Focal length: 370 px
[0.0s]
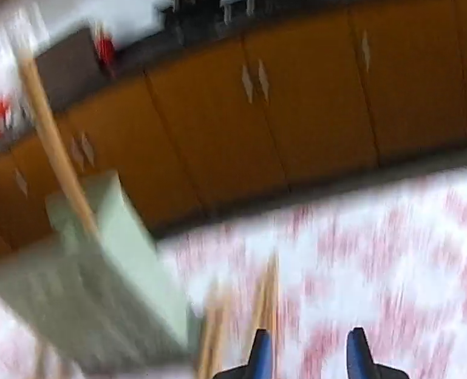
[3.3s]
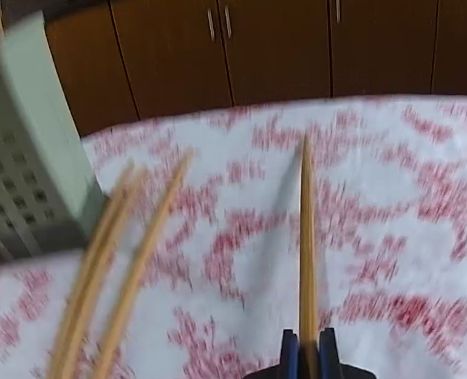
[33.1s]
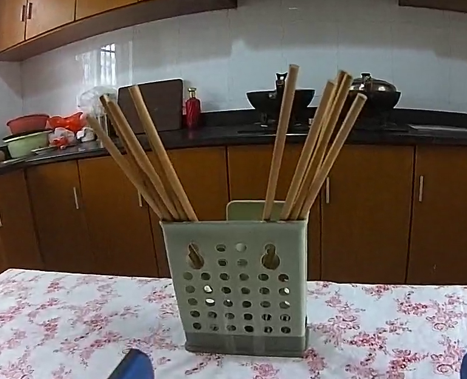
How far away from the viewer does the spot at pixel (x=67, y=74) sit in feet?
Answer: 7.3 ft
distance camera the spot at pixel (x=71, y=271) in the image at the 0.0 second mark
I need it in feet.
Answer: 0.7 ft
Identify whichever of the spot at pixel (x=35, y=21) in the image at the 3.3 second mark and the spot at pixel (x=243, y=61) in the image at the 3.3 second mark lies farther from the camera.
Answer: the spot at pixel (x=243, y=61) in the image at the 3.3 second mark
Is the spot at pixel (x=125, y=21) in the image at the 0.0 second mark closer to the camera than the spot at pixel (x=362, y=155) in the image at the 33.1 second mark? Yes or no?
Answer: no
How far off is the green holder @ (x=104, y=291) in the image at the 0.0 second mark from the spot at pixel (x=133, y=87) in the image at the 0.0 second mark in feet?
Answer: 4.0 ft
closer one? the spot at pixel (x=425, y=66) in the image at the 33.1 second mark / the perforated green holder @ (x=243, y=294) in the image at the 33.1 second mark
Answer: the perforated green holder @ (x=243, y=294) in the image at the 33.1 second mark
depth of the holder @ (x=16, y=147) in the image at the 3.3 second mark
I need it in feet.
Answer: 0.6 ft
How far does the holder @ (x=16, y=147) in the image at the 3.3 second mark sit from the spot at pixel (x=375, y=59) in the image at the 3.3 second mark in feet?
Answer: 4.4 ft
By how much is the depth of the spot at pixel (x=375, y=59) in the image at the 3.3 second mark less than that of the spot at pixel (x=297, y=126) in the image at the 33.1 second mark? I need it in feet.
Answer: 1.0 ft
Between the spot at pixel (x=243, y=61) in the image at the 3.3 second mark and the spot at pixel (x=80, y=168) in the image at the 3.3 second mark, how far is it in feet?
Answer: 3.8 ft
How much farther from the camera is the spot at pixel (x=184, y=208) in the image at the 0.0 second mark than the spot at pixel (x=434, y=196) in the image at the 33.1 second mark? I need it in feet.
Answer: 0.8 ft
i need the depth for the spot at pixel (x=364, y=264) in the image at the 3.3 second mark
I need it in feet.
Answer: 0.6 ft
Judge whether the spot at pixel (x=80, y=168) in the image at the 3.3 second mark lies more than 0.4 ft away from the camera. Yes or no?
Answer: yes
